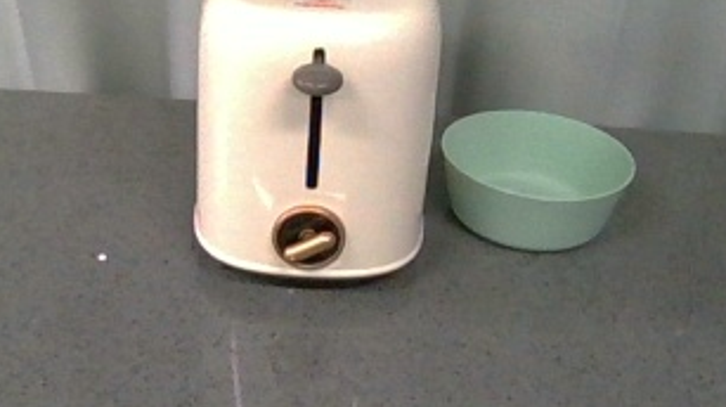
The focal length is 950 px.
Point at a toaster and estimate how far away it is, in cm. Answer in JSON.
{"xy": [322, 69], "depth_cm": 44.6}
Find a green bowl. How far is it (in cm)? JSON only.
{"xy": [521, 164], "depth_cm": 65.3}
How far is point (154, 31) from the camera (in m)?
0.758
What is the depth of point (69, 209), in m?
0.623
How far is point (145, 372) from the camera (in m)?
0.483
